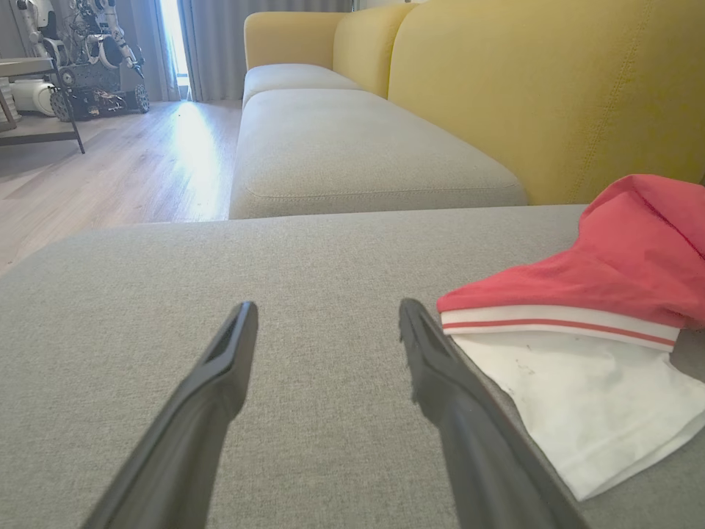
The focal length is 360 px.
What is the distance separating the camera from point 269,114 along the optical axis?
103.8 centimetres

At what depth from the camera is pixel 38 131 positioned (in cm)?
231.2

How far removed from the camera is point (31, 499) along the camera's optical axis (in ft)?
0.519

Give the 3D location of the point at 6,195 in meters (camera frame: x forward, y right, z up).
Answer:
(1.363, -1.447, 0.292)

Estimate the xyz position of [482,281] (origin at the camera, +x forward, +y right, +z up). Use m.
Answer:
(0.274, 0.097, -0.013)

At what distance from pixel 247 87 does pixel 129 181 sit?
83.0 centimetres

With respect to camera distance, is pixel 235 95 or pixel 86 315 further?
pixel 235 95

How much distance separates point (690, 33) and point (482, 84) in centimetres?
41.6

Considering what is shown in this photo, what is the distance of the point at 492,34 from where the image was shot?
0.877 metres

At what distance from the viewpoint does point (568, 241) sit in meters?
0.398

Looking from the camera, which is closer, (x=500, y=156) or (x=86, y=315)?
(x=86, y=315)

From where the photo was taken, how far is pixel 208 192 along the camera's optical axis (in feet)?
4.908

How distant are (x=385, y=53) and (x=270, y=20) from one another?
55.47 inches

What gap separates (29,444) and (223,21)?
385.6cm

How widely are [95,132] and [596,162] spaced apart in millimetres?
2784

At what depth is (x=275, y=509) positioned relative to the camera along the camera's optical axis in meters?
0.166

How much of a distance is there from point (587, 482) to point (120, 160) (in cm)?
220.8

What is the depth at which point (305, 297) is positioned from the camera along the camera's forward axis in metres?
0.296

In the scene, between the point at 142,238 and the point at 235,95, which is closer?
the point at 142,238

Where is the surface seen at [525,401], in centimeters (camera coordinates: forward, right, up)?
(21.8, 10.4, -8.3)

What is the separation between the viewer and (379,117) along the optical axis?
3.389 ft

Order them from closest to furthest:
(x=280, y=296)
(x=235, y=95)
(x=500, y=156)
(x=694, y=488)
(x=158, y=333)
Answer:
1. (x=694, y=488)
2. (x=158, y=333)
3. (x=280, y=296)
4. (x=500, y=156)
5. (x=235, y=95)

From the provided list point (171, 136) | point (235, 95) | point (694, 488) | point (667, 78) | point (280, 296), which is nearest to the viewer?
point (694, 488)
